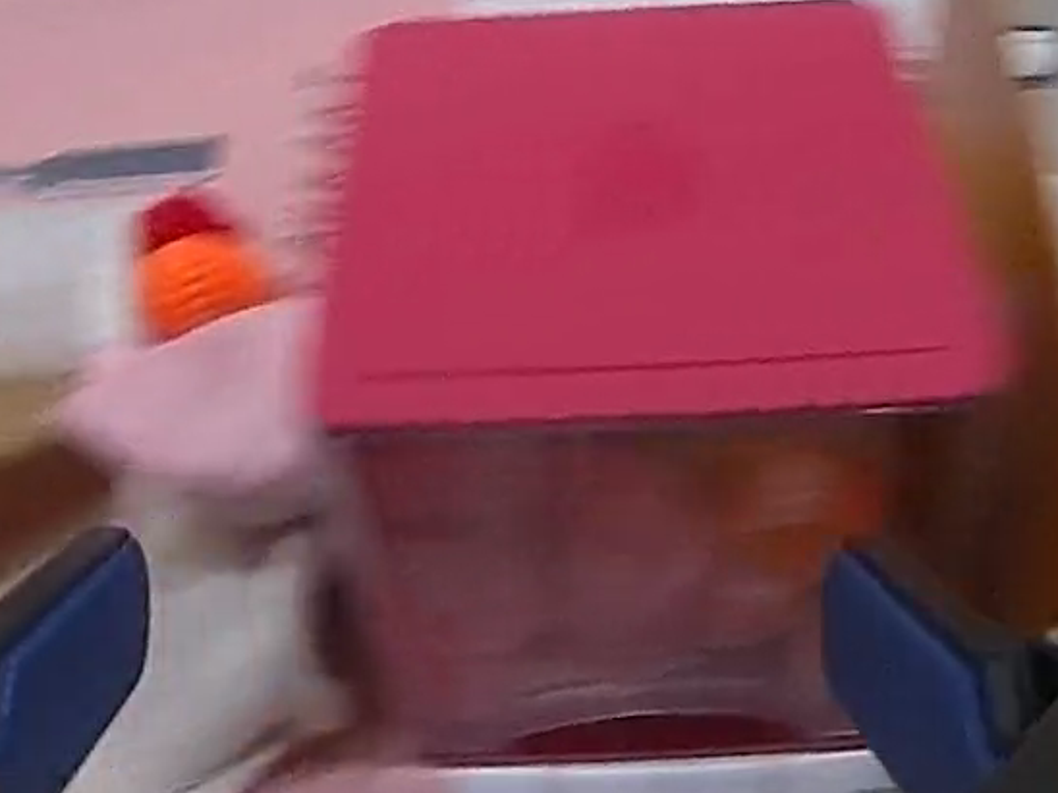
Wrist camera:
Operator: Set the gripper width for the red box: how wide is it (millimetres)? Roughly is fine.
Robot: Roughly 114 mm.
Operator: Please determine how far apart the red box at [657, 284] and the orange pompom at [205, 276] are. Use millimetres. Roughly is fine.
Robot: Roughly 166 mm.
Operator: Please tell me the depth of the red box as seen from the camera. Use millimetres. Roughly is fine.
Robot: Roughly 249 mm.
